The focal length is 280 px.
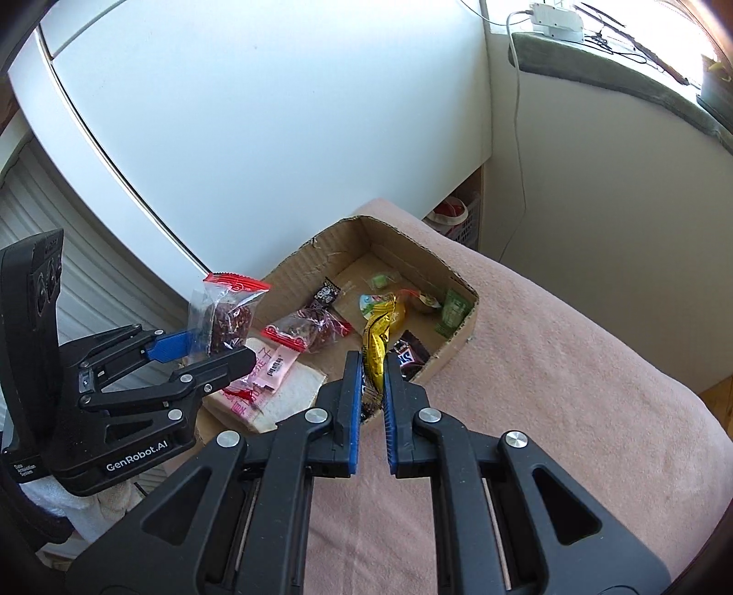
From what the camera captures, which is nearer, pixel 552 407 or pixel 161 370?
pixel 552 407

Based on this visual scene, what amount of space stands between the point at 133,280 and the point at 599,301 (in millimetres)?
986

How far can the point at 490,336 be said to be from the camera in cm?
24.6

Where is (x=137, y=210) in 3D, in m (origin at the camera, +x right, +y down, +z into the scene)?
(-0.211, -0.073, 0.187)

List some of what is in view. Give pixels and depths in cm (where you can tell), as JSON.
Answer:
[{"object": "yellow snack packet", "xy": [377, 345]}, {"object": "pink blanket", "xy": [549, 366], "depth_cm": 21.1}]

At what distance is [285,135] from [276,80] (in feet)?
0.21

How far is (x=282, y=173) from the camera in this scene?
0.29 metres

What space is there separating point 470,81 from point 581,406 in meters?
0.54

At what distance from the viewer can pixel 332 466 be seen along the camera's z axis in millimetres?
66

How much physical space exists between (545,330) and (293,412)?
23.8 centimetres

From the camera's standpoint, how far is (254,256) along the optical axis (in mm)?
320

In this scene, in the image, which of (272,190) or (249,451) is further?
(272,190)

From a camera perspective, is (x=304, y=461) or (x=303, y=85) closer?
(x=304, y=461)

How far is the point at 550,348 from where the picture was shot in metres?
0.22

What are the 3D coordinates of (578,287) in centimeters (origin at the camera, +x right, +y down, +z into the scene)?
(55.3, -0.5, 59.3)

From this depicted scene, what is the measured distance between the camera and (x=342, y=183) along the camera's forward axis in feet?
1.16

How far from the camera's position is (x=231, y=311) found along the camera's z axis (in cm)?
15.7

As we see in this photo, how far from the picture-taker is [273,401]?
0.699ft
